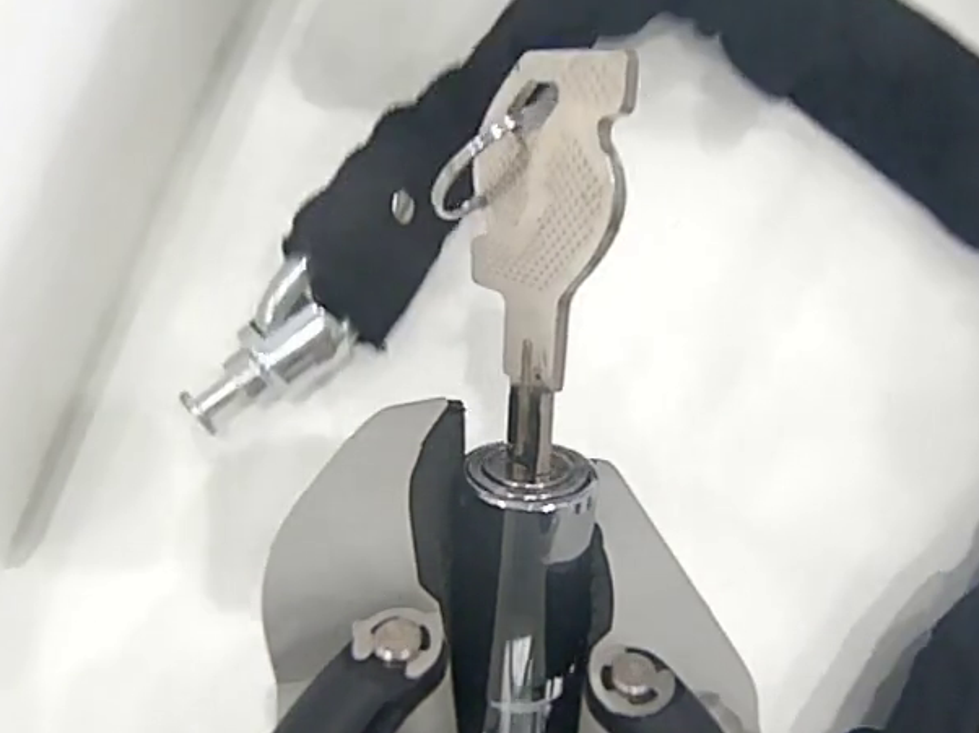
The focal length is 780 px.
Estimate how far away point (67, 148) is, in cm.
13.0
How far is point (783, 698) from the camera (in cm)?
18.0
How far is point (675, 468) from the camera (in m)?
0.182
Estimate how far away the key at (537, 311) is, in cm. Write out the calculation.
True span ≈ 5.2 cm
Edges: (522, 477), (562, 50)
Span in pixels = √((562 - 522)² + (477 - 50)²) = 429 px
Distance = focal length × true span / span in pixels = 780 × 5.2 / 429 = 9.5 cm
